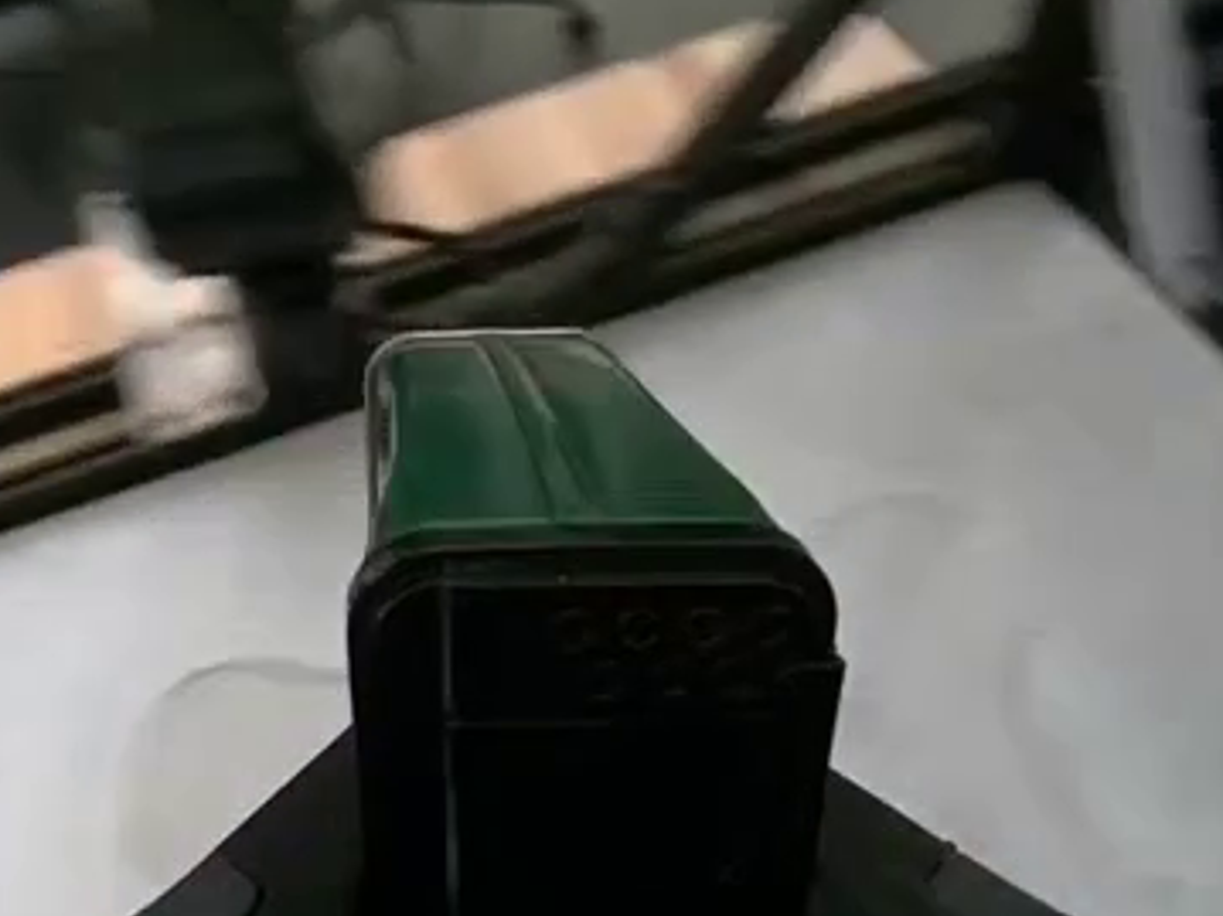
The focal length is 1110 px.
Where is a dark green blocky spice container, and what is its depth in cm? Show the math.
Pixel: (594, 662)
Edges: (359, 755), (826, 755)
Span in the image = 826 - 359 = 467 px
True span ≈ 2.9 cm
Depth = focal length · true span / span in the image = 1110 · 2.9 / 467 = 6.9 cm
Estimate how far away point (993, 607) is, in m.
0.41
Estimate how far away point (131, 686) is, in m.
0.45
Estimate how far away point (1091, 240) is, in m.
0.49
